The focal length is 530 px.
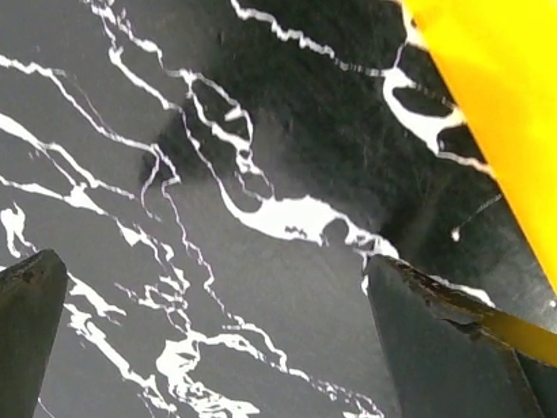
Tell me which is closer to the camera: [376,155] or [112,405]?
[376,155]

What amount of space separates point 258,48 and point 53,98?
0.217ft

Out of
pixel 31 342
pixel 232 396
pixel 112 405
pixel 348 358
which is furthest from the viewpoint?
pixel 112 405

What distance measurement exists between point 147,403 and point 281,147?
0.13 metres

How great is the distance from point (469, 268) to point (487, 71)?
5.4 cm

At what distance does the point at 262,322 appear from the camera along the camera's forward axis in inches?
6.98

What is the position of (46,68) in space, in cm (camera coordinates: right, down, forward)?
(-6.8, -4.1, 14.8)

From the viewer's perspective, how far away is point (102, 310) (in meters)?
0.19

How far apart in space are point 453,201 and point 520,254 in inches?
0.90

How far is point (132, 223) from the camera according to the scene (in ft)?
0.56

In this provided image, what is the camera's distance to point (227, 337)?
0.18m

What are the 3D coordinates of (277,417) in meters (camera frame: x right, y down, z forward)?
(-0.001, 0.077, 0.199)

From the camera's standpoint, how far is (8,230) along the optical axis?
184mm

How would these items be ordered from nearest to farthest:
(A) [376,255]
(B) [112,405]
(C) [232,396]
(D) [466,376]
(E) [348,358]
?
(D) [466,376], (A) [376,255], (E) [348,358], (C) [232,396], (B) [112,405]

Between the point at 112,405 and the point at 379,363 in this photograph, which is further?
the point at 112,405

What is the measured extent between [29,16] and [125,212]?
6.5 centimetres

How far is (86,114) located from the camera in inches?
6.02

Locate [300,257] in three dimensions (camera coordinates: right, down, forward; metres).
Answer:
(0.006, 0.014, 0.160)

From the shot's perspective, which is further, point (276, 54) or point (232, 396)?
point (232, 396)

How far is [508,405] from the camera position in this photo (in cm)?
8.3

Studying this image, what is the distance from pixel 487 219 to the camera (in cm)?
14.1

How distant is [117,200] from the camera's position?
166 millimetres

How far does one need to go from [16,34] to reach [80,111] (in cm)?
2.8
